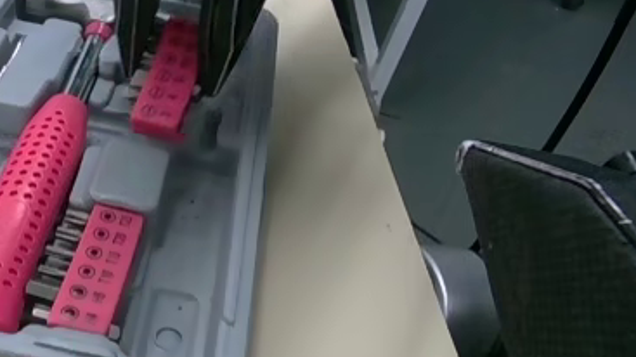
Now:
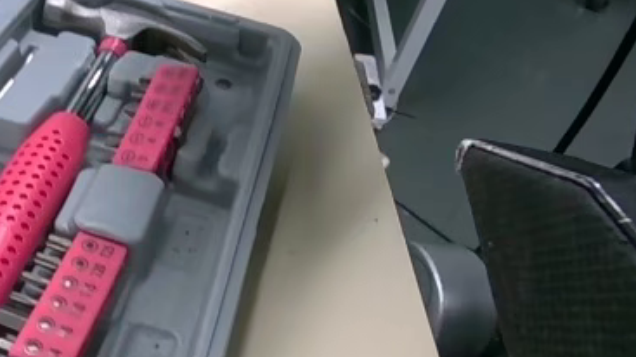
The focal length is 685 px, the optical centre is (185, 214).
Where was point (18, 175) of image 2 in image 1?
[28, 155]
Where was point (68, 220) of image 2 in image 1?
[82, 195]
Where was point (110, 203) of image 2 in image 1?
[121, 176]
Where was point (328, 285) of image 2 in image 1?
[331, 241]
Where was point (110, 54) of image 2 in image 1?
[97, 37]
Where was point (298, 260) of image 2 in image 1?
[301, 221]
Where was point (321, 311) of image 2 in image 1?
[328, 265]
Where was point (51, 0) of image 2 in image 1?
out of view
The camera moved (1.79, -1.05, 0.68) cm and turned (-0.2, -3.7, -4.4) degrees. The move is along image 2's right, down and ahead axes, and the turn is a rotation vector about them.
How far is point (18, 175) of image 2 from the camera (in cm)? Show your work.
In image 1: (28, 155)
Lens distortion: small
Without the rotation = (28, 155) rotated by (0.2, 3.7, 4.4) degrees = (79, 143)
Parallax in x = 79 - 18 = 61 px
Pixels from centre = 79 - 185 = -106 px
Depth = (focal length * move right - pixels from centre * move ahead) / parallax = (685 * 1.79 - (-106) * 0.68) / 61 = (1226.15 - (-72.08)) / 61 = 1298.23 / 61 = 21.3 cm
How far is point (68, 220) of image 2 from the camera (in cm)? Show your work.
In image 1: (82, 195)
Lens distortion: small
Without the rotation = (82, 195) rotated by (0.2, 3.7, 4.4) degrees = (129, 187)
Parallax in x = 129 - 68 = 61 px
Pixels from centre = 129 - 185 = -56 px
Depth = (focal length * move right - pixels from centre * move ahead) / parallax = (685 * 1.79 - (-56) * 0.68) / 61 = (1226.15 - (-38.08)) / 61 = 1264.23 / 61 = 20.7 cm
